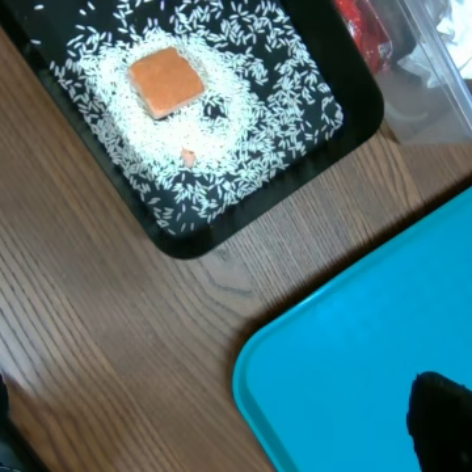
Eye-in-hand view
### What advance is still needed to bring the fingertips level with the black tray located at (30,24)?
9.7 in

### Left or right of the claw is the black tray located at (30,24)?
left

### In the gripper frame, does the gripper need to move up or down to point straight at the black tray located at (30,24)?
up

